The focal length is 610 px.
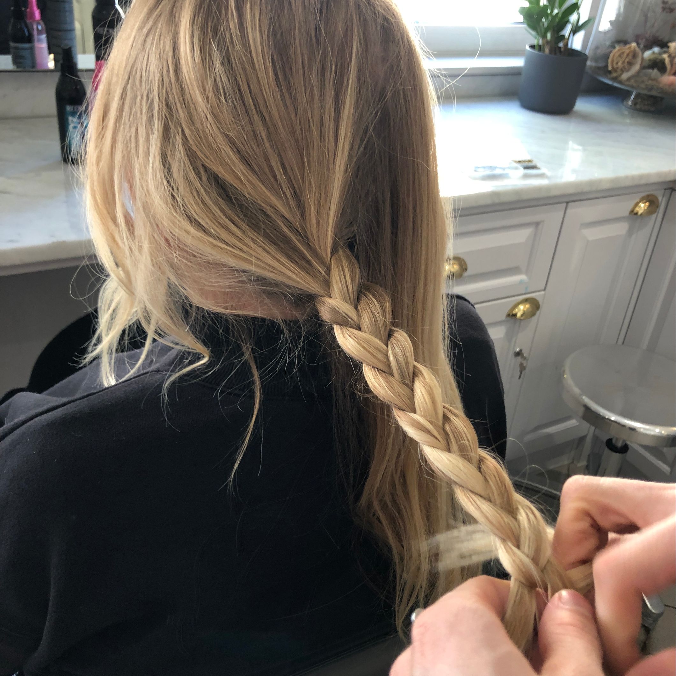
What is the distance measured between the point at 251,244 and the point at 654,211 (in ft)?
4.28

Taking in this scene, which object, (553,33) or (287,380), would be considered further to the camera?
(553,33)

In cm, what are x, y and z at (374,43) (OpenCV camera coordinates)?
(3, -26, 53)

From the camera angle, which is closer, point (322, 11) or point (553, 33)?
point (322, 11)

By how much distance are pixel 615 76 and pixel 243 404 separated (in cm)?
169

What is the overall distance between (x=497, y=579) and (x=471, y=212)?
37.8 inches

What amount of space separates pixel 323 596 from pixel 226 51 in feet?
1.77

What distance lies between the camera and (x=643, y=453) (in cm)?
183

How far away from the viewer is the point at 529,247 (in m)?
1.36

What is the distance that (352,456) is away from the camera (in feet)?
2.06

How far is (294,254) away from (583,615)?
1.15ft

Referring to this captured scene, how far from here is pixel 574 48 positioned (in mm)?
1901

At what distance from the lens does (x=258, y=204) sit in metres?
0.52

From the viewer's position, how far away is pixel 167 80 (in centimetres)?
50

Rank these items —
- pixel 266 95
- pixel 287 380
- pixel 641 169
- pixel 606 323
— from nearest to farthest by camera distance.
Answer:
pixel 266 95 < pixel 287 380 < pixel 641 169 < pixel 606 323

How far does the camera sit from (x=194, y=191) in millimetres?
513

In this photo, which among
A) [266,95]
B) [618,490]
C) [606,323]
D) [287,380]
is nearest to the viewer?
[618,490]

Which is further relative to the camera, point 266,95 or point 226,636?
point 226,636

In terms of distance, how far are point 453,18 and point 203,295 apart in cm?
163

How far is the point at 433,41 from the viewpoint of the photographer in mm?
1824

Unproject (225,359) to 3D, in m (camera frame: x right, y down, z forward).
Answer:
(-0.11, 0.02, 0.59)

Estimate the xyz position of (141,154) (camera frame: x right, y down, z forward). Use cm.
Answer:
(-17, -16, 52)

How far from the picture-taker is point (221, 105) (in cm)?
49
